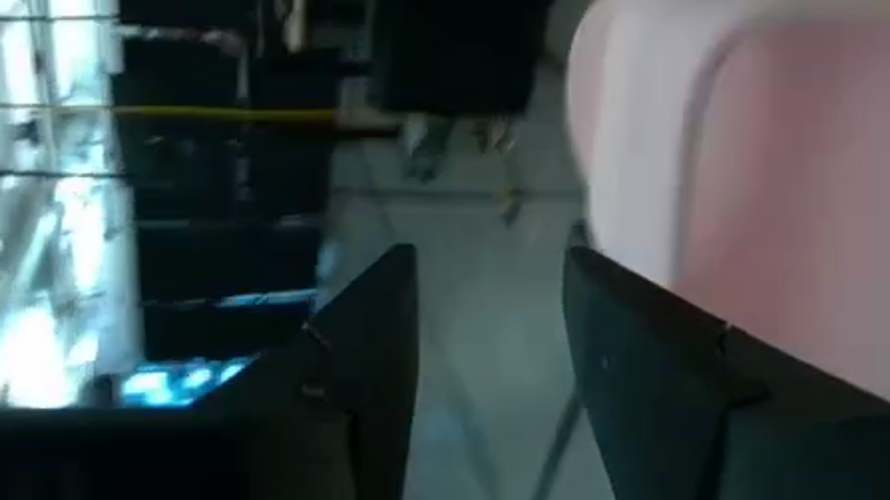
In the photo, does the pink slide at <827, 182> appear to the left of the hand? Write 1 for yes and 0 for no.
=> 0
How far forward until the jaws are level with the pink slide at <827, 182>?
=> 37 mm
